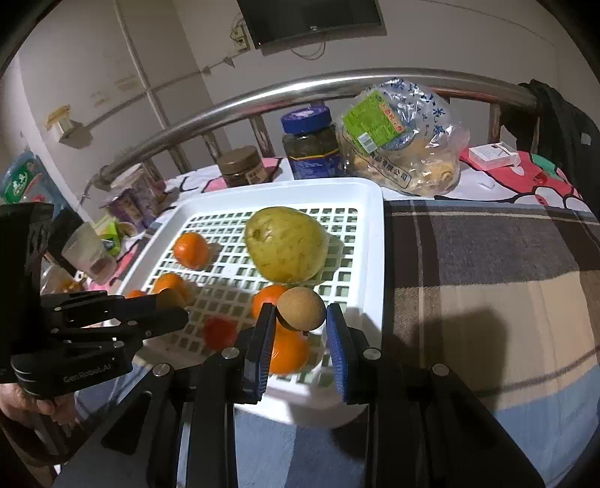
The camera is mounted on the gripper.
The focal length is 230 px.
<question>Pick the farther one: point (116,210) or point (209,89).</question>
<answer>Point (209,89), it's more distant.</answer>
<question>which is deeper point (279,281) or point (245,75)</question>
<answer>That would be point (245,75).</answer>
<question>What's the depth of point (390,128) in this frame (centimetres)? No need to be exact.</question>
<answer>It's 24 centimetres away.</answer>
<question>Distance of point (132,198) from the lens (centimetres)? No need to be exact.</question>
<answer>About 36 centimetres from the camera.</answer>
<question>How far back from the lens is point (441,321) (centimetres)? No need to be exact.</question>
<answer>16 centimetres or so.</answer>
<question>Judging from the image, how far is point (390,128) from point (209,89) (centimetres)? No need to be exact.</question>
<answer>Just about 166 centimetres.</answer>
